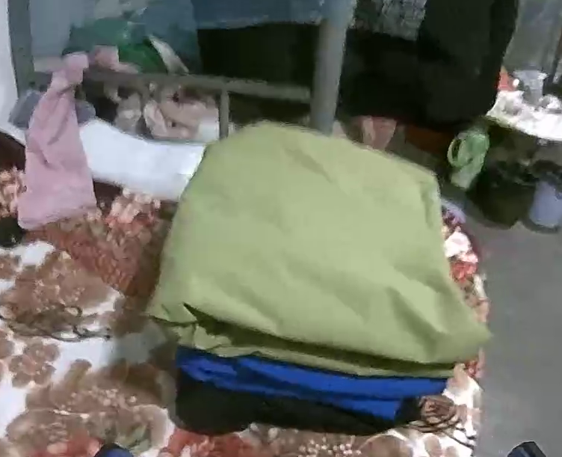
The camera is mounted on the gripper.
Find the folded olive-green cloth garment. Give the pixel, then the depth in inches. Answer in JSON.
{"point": [310, 247], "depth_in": 17}

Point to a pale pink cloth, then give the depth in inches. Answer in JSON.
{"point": [56, 166], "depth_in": 35}

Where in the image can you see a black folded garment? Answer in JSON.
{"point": [264, 413]}

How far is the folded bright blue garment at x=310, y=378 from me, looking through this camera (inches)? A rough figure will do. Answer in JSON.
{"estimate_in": 17}

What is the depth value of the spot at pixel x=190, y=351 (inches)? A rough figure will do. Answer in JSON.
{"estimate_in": 16}

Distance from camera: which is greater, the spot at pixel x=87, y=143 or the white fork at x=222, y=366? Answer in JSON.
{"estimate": null}

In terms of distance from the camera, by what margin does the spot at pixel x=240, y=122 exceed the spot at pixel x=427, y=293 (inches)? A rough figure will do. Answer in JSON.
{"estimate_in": 21}

